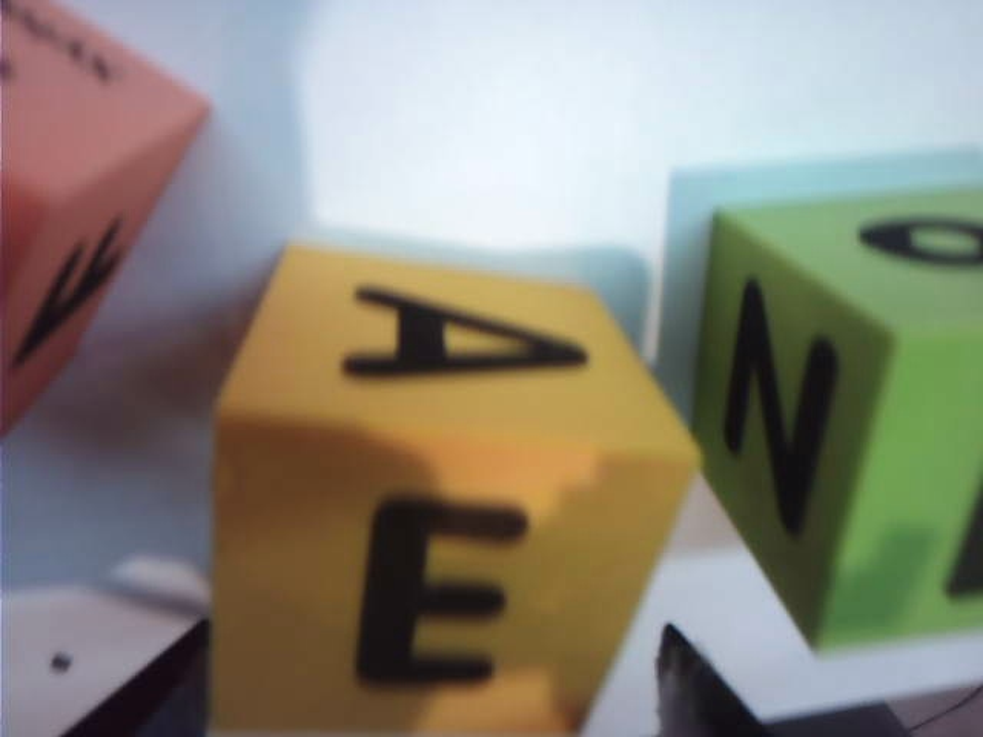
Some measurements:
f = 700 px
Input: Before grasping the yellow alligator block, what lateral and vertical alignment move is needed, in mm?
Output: 3 mm to the right / 32 mm up
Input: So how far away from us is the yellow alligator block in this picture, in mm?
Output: around 74 mm
